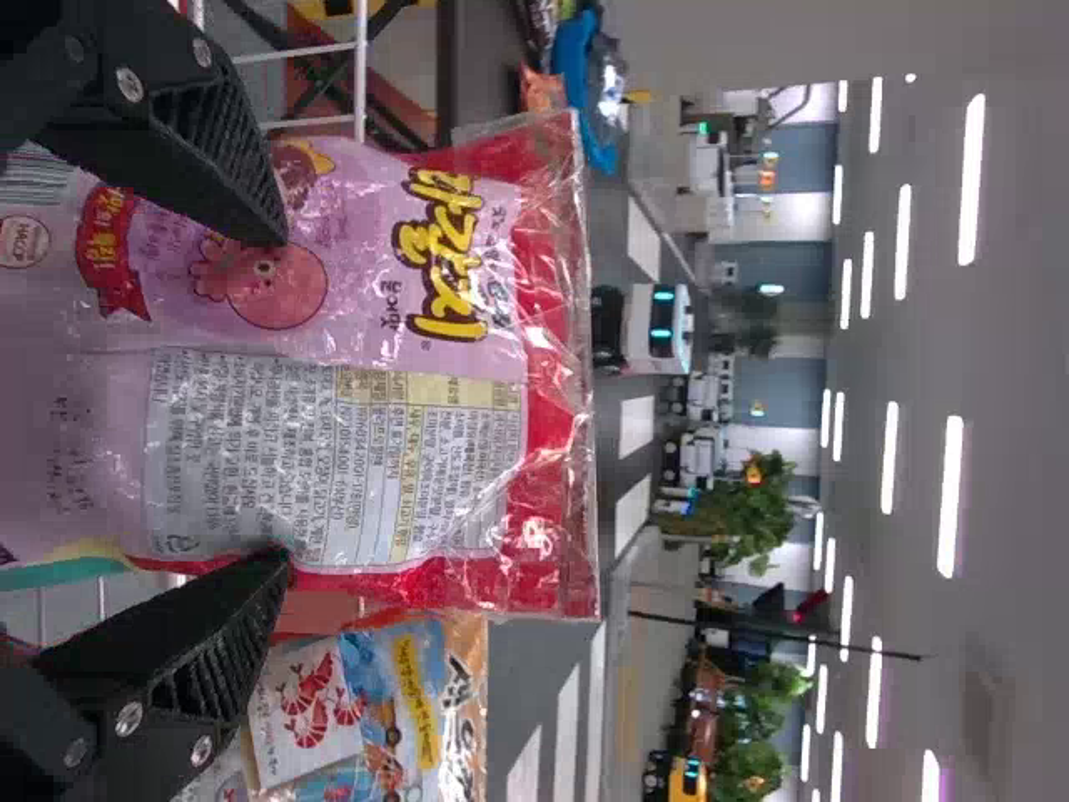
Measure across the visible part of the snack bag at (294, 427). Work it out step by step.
True span ≈ 12.8 cm
Opposite edges: (287, 143), (299, 587)
Span in pixels = √((299 − 287)² + (587 − 143)²) = 444 px
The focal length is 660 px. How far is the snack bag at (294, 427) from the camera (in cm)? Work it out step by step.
Distance from the camera = focal length × true span ÷ span in pixels = 660 × 12.8 ÷ 444 = 19.0 cm
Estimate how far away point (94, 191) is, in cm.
16.4
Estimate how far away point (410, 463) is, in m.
0.18
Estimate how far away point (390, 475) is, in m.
0.18
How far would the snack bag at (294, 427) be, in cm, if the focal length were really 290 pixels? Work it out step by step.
Distance from the camera = focal length × true span ÷ span in pixels = 290 × 12.8 ÷ 444 = 8.4 cm
